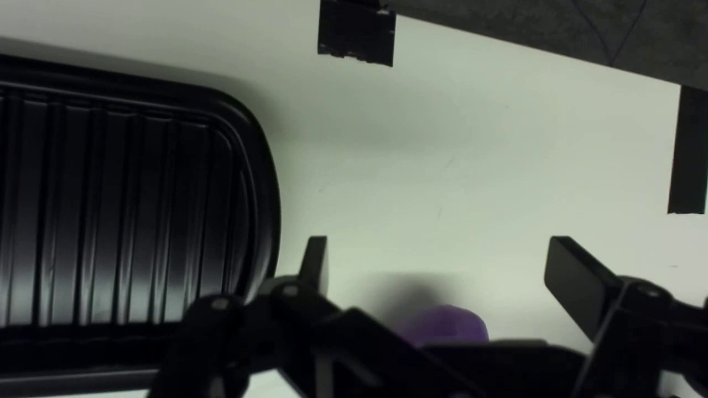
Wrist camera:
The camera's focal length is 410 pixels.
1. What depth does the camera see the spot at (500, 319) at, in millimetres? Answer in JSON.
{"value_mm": 306}
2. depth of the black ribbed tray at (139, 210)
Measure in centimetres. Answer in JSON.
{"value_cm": 21.4}
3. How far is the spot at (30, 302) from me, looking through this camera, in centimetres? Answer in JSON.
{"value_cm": 20.3}
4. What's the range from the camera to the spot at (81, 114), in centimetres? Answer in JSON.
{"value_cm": 20.0}
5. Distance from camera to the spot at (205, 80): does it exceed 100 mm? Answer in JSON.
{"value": true}
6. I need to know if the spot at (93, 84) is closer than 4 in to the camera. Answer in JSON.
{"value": false}
